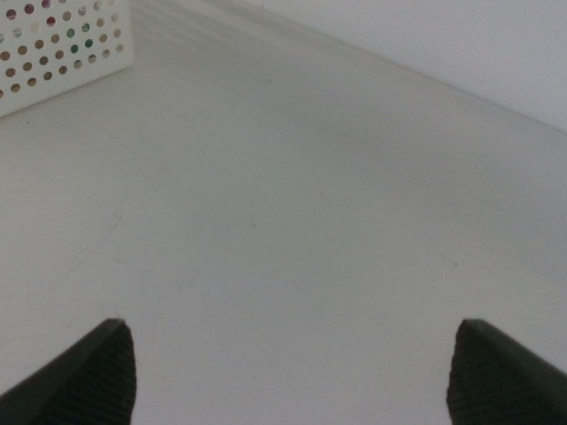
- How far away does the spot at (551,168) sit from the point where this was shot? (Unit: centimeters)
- around 47.8 cm
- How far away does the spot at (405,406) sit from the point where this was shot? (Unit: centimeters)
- around 30.6 cm
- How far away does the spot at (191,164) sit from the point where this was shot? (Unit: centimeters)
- around 45.8 cm
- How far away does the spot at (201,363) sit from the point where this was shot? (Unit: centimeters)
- around 31.8 cm
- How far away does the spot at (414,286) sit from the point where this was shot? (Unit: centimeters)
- around 37.2 cm
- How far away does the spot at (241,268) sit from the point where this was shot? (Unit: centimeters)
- around 37.5 cm
